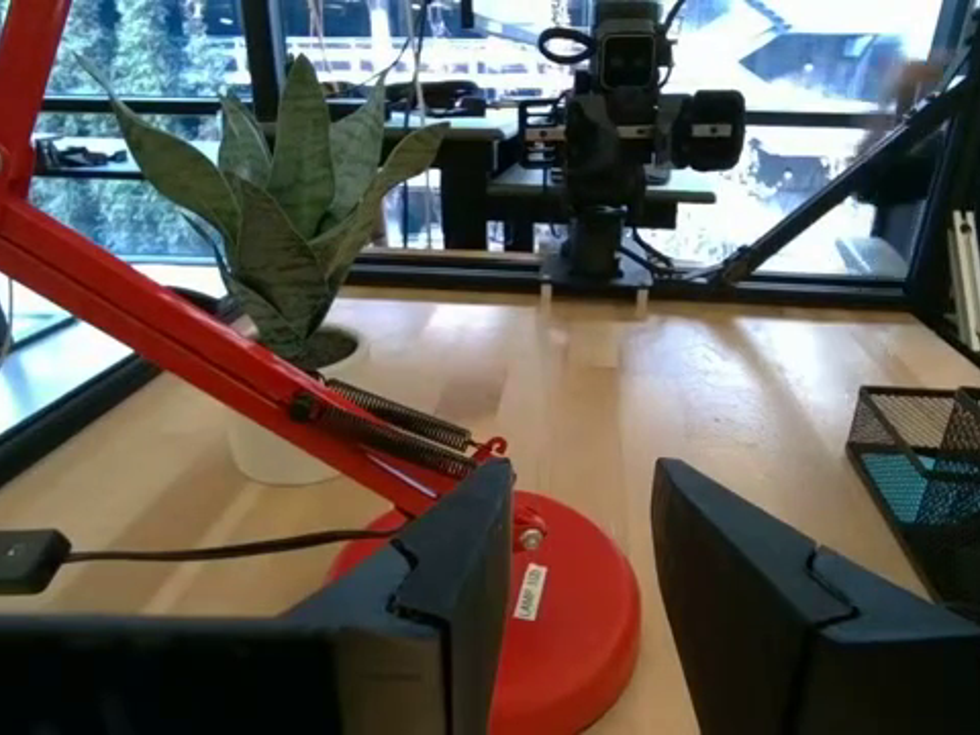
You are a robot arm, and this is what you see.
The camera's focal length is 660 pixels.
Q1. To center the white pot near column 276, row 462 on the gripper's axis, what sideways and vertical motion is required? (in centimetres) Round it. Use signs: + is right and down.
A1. -16, 13

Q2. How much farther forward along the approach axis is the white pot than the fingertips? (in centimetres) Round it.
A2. 27

